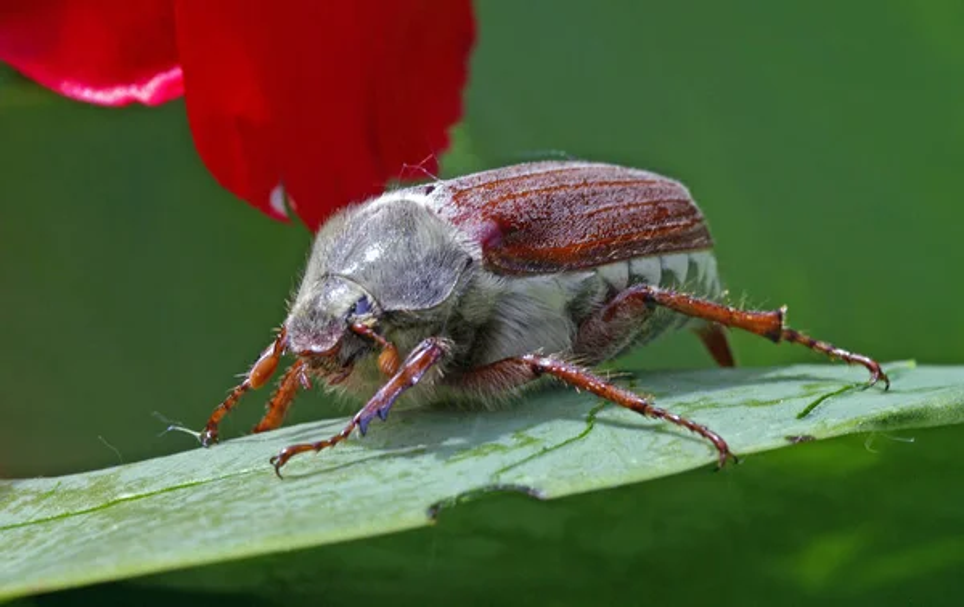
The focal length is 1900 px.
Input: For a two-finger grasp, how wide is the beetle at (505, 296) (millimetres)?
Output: approx. 11 millimetres
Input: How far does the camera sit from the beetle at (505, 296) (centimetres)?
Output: approx. 9.8 centimetres
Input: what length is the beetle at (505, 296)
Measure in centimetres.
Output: approx. 3.4 centimetres
